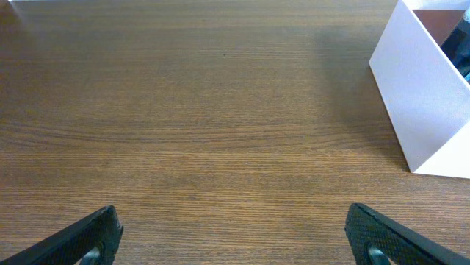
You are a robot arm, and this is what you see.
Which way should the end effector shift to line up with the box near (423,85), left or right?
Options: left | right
right
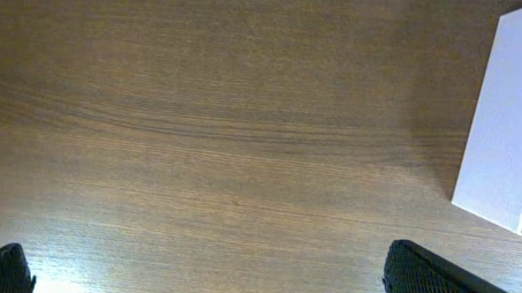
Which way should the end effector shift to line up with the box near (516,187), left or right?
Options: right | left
right
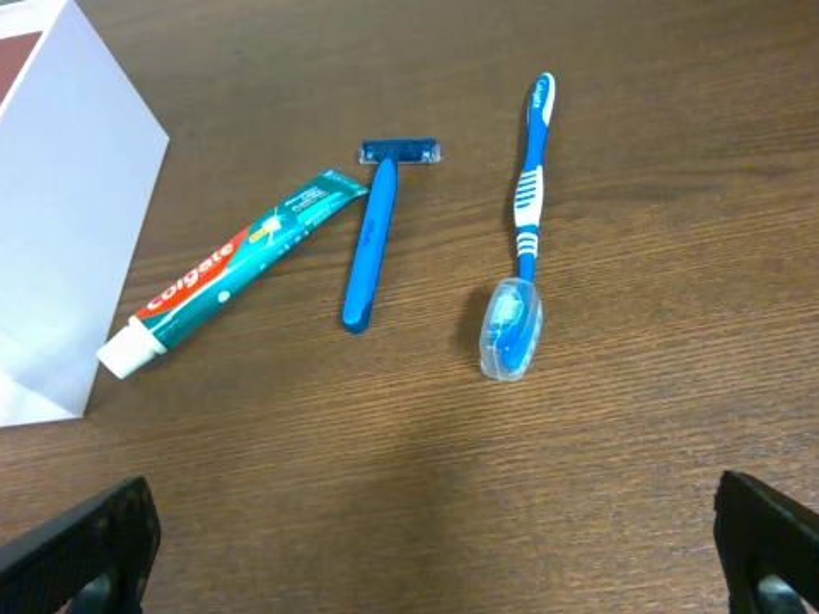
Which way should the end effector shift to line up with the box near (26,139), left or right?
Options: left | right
left
